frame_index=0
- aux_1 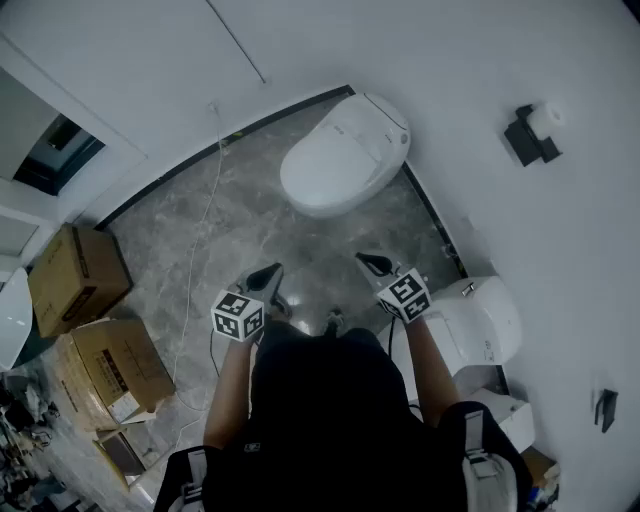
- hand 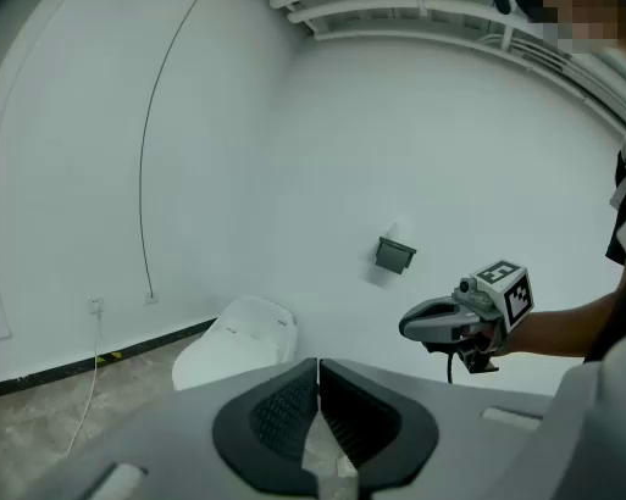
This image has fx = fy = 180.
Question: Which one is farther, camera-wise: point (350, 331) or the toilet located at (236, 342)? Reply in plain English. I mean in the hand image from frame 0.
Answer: Out of point (350, 331) and the toilet located at (236, 342), the one further from the camera is point (350, 331).

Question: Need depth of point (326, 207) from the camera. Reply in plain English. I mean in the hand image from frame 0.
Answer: Measured from the camera, point (326, 207) is 1060 mm away.

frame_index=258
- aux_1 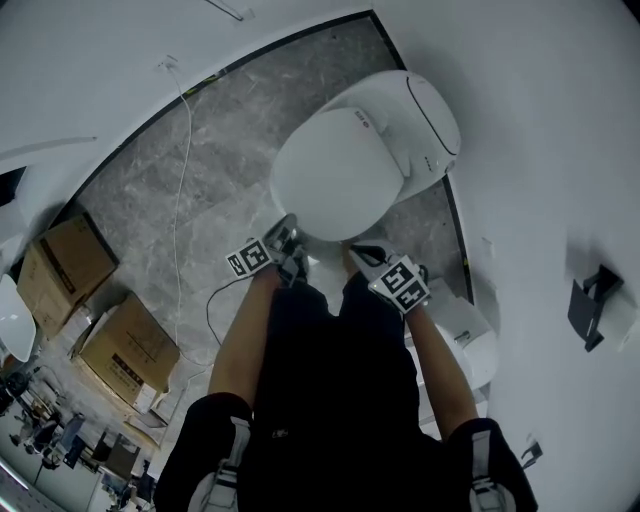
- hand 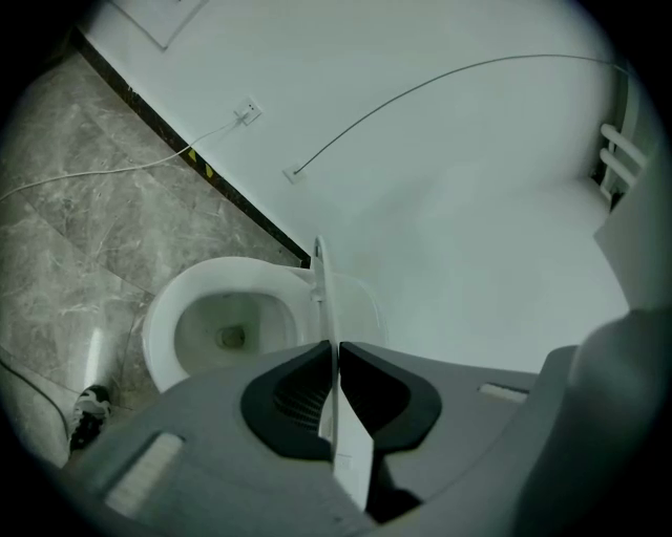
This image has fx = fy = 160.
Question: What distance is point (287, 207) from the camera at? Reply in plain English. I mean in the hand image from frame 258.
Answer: The camera is separated from point (287, 207) by 866 mm.

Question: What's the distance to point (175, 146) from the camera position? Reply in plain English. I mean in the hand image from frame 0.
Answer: The photo places point (175, 146) at a depth of 836 mm.

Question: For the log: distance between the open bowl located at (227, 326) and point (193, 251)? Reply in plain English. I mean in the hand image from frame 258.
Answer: The real-world distance between the open bowl located at (227, 326) and point (193, 251) is approximately 381 mm.

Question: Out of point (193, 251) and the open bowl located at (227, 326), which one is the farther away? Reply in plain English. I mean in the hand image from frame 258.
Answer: Looking at point (193, 251) and the open bowl located at (227, 326), the one further back is point (193, 251).

